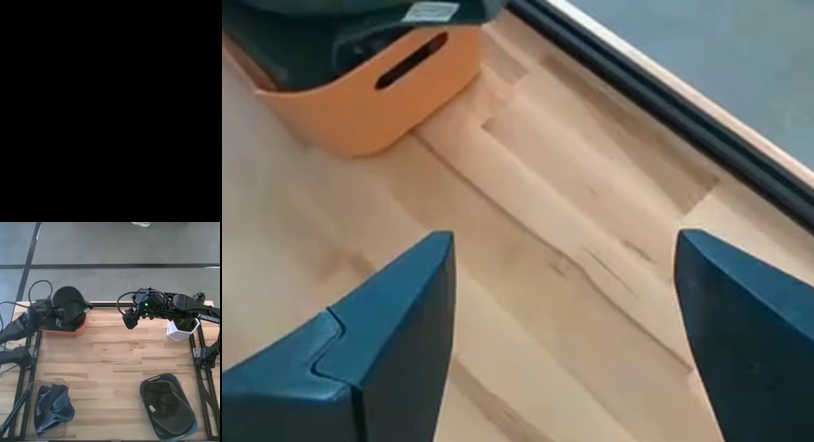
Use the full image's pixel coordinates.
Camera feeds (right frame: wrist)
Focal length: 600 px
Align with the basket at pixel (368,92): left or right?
left
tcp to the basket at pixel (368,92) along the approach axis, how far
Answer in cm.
29.6 centimeters
